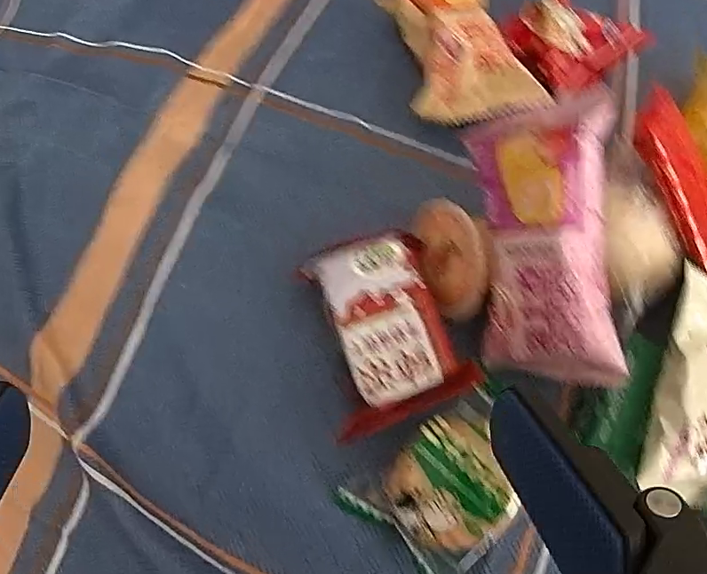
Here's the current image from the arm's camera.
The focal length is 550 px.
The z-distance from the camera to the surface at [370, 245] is 223 millimeters.
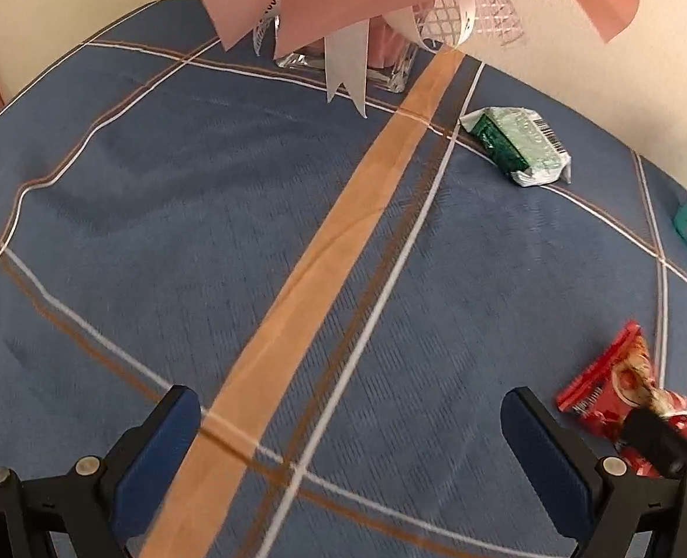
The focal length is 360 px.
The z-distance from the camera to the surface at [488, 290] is 176 millimeters.
